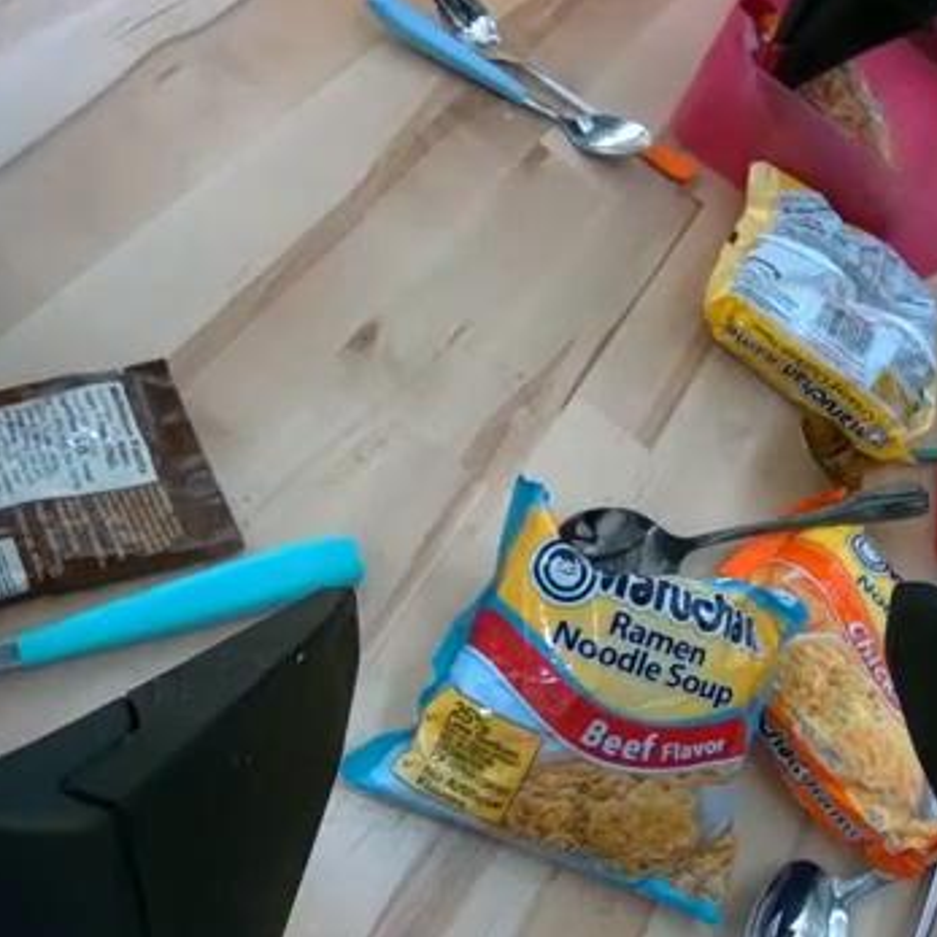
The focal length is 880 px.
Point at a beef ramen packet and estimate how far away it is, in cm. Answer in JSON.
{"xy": [573, 752], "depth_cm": 28.0}
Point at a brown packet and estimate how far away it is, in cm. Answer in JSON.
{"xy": [33, 490], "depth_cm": 27.4}
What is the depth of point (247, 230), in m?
0.35
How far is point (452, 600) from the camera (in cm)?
33.0
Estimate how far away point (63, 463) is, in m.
0.28
